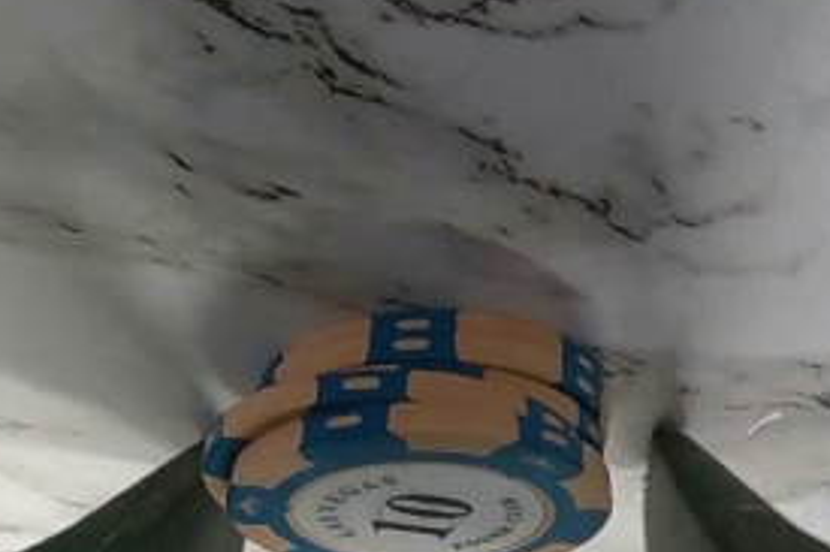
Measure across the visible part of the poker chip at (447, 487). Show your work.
True size ≈ 3.9 cm
Edge pixels: (227, 493), (607, 484)
Apparent size = √((607 - 227)² + (493 - 484)²) = 380 px
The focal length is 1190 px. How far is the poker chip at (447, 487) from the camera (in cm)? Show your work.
Distance from the camera = focal length · true size / apparent size = 1190 · 3.9 / 380 = 12.2 cm
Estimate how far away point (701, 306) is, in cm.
12.1
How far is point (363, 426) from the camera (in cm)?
11.2
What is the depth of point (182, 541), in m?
0.121
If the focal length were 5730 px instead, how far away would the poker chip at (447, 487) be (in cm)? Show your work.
Distance from the camera = focal length · true size / apparent size = 5730 · 3.9 / 380 = 58.8 cm
